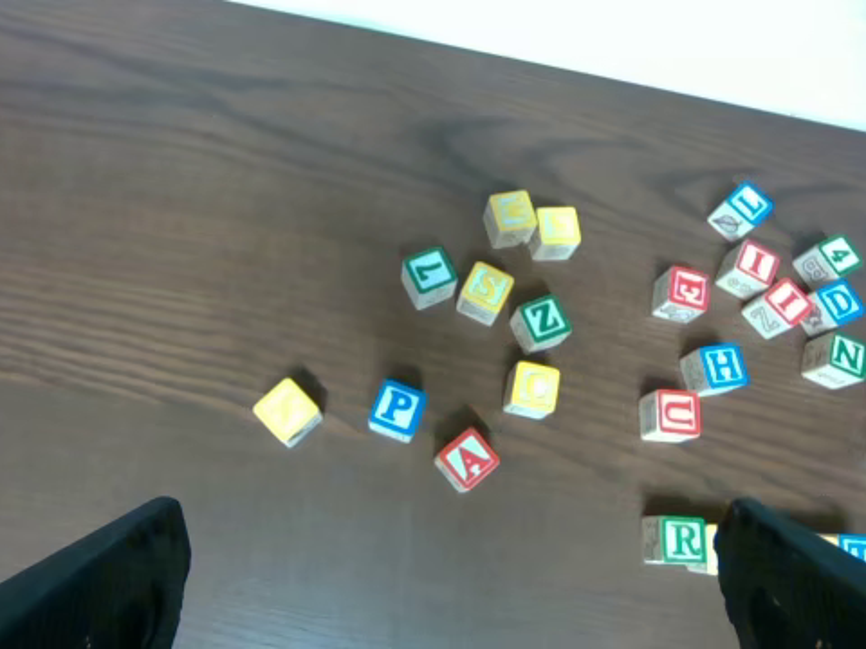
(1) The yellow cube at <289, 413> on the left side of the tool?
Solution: yes
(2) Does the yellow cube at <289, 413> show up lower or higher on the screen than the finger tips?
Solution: higher
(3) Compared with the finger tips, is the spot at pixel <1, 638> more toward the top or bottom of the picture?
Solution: bottom
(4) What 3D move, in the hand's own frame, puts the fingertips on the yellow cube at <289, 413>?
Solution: 9.9 centimeters left, 14.0 centimeters down, 23.5 centimeters forward
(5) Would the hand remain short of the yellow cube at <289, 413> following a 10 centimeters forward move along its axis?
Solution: yes
